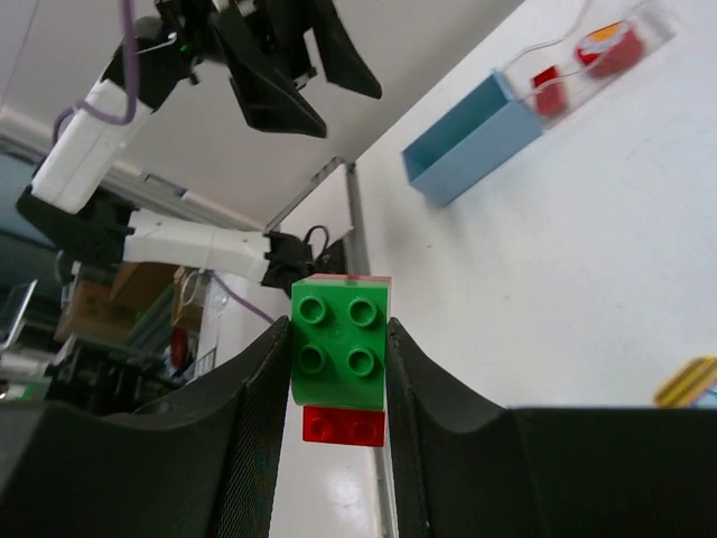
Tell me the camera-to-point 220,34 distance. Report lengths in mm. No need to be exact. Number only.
340

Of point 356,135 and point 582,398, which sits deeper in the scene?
point 356,135

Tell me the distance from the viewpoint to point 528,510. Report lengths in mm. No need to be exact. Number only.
34

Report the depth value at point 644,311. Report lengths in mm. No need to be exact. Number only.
389

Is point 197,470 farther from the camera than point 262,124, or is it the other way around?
point 262,124

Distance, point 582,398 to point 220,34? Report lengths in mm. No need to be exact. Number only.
440

